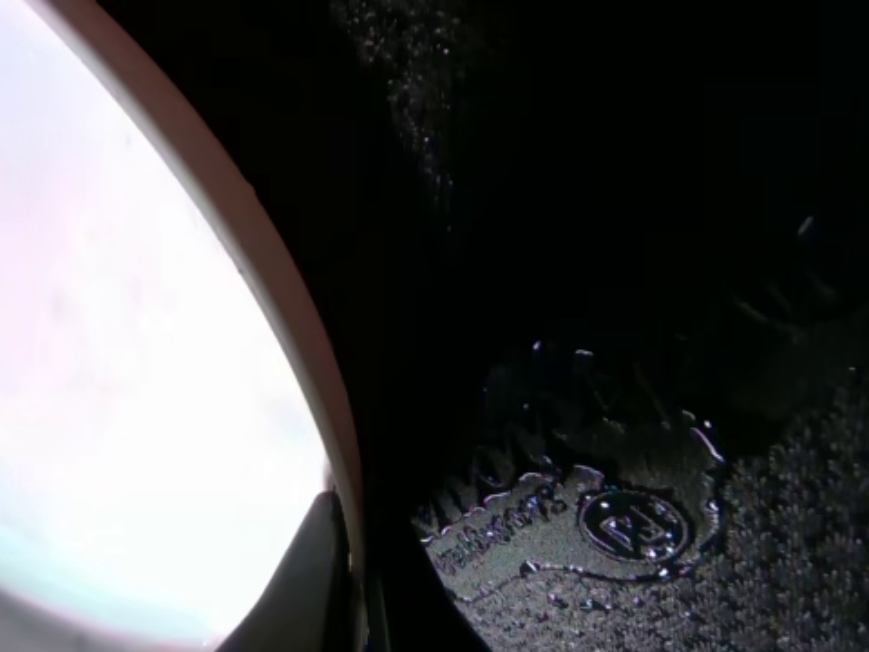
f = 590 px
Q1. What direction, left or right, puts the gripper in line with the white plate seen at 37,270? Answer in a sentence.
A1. In this image, the white plate seen at 37,270 sits on the gripper's left.

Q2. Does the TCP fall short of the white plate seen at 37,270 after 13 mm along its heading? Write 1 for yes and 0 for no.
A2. 1

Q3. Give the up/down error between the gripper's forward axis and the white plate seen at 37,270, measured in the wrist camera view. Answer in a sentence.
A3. In tool coordinates, the vertical delta from the gripper's pointing axis to the white plate seen at 37,270 is 37 mm up.

